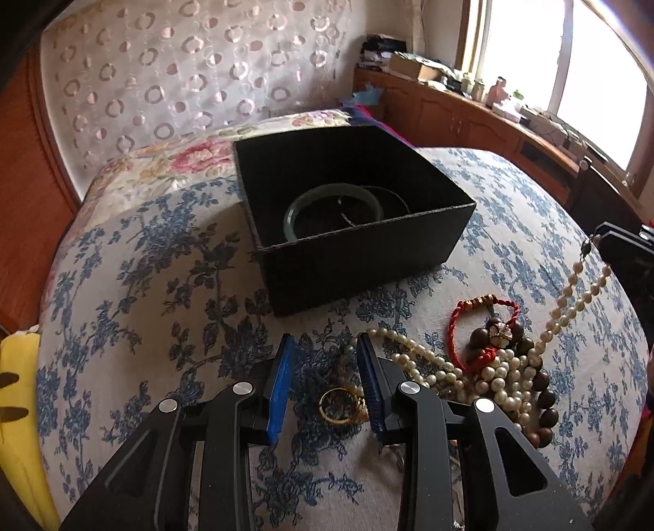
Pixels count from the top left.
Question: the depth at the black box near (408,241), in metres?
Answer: Roughly 0.128 m from the viewpoint.

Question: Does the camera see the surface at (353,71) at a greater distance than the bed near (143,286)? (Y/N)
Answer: Y

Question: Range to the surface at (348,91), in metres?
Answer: Around 1.736 m.

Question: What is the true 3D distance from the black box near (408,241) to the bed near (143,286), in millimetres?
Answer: Around 182 mm, point to point.

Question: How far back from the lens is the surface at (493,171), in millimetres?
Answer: Around 293 mm.

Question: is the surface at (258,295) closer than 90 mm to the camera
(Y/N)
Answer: N

